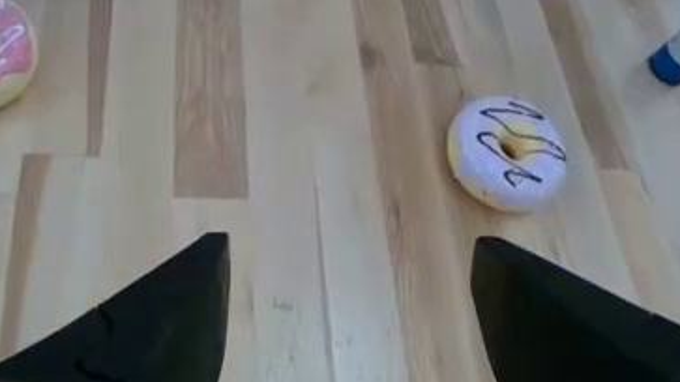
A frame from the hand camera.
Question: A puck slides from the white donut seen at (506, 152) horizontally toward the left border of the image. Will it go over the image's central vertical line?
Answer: yes

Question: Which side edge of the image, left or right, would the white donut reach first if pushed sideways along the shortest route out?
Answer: right

